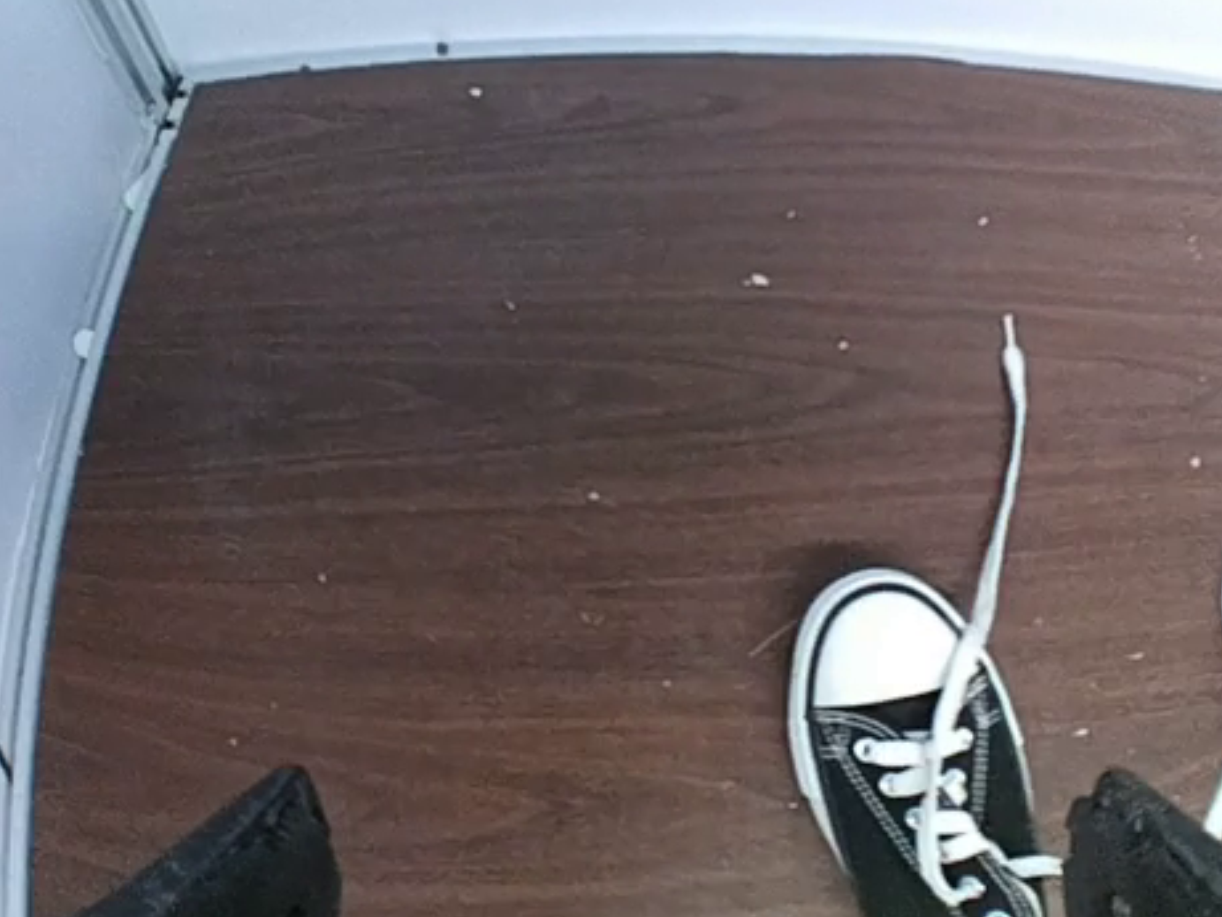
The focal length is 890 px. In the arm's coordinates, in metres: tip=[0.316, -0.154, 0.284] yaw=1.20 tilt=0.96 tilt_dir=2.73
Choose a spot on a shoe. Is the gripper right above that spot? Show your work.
Shoe: at (955, 915)
Where the gripper would land: (661, 843)
Offset right in the picture ≈ 0.108 m
Offset up in the picture ≈ -0.032 m
Picture right, in the arm's axes = (cos(yaw), sin(yaw)) = (cos(1.20), sin(1.20)) = (0.362, 0.932)
Picture up, in the arm's axes = (-sin(yaw), cos(yaw)) = (-0.932, 0.362)
Move = offset right × picture right + offset up × picture up = 0.108 × (0.362, 0.932) + (-0.032) × (-0.932, 0.362) = (0.069, 0.089) m
Goal = tip + move = (0.316, -0.154) + (0.069, 0.089) = (0.385, -0.065) m
Length of the move = √(0.069² + 0.089²) = 0.113 m
Lined up (within 0.02 m)? 0.113 ≥ 0.02, so no
